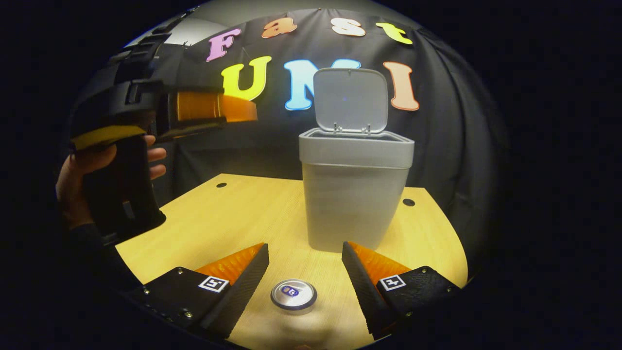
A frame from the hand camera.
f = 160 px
- For this image, is the camera closer to the grey bin at (355, 194) or not, when compared with the light wooden table at (233, 218)?
[A] Yes
[B] No
- A
- What's the z-distance of the spot at (341, 237) from the camera?
[A] 66.4 cm
[B] 31.8 cm
- B
- Okay, the spot at (330, 232) versus the spot at (204, 158): which one's closer to the camera?
[A] the spot at (204, 158)
[B] the spot at (330, 232)
- B
- Depth estimate for the spot at (175, 186), please.
[A] 139.8 cm
[B] 72.8 cm
[C] 268.7 cm
[D] 37.9 cm
- B
- Checking: how far is the spot at (192, 208) from my camera right now?
[A] 46.4 cm
[B] 16.7 cm
[C] 27.8 cm
- A
- Which is at less depth: the spot at (378, 269) or the spot at (214, 151)?
[A] the spot at (378, 269)
[B] the spot at (214, 151)
- A
